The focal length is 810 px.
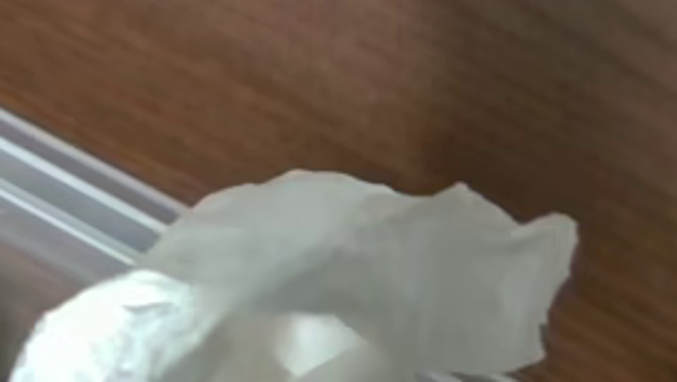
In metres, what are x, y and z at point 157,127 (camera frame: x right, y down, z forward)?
(-0.052, -0.018, 0.229)

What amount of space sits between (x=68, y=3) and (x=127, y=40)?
0.022 meters

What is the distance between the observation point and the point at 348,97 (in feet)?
0.782

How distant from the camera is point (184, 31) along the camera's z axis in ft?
0.788

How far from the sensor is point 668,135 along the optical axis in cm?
24.5

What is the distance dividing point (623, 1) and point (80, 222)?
174mm

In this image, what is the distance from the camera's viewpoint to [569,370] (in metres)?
0.219

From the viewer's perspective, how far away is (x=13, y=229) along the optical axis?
0.214 m

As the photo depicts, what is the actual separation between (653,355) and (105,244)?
153 millimetres

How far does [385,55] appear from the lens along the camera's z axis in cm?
24.4

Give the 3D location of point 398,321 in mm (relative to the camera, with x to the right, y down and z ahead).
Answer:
(7, 16, 99)

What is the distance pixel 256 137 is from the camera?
0.232m

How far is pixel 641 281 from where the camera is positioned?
0.229 m

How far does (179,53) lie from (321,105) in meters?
0.044

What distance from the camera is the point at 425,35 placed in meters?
0.248

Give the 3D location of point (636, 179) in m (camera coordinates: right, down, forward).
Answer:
(0.085, -0.003, 0.239)

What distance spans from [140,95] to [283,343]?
156mm
